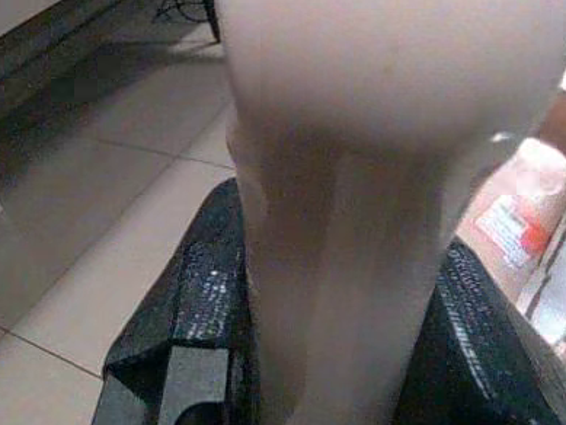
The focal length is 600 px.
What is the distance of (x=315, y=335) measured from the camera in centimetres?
6.2

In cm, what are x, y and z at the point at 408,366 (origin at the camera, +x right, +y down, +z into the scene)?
(1.4, 1.8, 7.0)

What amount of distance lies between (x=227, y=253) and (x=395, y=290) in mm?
20

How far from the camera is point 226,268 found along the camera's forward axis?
67 millimetres

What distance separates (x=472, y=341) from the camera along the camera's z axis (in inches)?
2.42

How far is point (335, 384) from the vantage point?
0.218 feet

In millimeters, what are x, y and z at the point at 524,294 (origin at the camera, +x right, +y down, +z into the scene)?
(207, 70, 520)

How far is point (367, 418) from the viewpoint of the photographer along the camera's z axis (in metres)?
0.073

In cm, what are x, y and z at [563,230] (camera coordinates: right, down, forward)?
(22.9, 1.5, 49.1)

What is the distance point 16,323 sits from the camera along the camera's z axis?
1.015 m

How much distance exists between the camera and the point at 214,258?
0.225ft

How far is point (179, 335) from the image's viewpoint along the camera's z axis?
61 mm

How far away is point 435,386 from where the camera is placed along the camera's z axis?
0.064 metres

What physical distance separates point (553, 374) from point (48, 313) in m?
1.060
